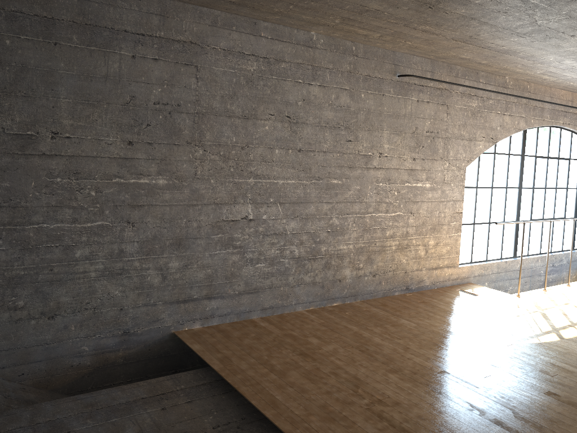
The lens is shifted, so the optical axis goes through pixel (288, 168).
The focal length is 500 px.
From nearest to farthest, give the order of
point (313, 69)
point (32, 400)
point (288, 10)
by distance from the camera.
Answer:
point (32, 400)
point (288, 10)
point (313, 69)

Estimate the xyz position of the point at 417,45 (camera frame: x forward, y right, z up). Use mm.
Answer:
(4704, 1223, 1155)

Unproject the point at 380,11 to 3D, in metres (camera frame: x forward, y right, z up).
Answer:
(3.65, 0.67, 1.15)

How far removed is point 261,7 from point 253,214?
167 centimetres

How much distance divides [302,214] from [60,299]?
6.79 ft

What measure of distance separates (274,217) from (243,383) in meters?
1.53

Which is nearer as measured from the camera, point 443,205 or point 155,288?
point 155,288

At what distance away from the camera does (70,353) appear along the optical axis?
3442mm

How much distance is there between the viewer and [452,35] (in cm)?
422

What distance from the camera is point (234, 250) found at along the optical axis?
4.12 metres

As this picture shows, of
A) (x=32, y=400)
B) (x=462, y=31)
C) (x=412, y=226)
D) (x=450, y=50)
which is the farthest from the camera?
(x=412, y=226)

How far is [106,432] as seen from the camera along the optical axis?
2.63 meters

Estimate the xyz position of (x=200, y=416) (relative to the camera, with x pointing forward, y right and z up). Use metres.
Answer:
(2.83, -0.50, -1.41)

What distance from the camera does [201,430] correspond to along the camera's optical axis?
2694 millimetres

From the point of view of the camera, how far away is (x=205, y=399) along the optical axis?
302cm

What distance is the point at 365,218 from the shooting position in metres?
4.94

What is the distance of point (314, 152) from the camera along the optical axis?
178 inches

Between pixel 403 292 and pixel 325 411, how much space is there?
270 centimetres

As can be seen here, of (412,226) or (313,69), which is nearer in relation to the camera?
(313,69)

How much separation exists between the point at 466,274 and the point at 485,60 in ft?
8.22

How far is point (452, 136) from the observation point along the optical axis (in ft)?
18.4

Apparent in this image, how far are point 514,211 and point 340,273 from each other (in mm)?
29503

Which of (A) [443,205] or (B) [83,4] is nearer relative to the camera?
(B) [83,4]
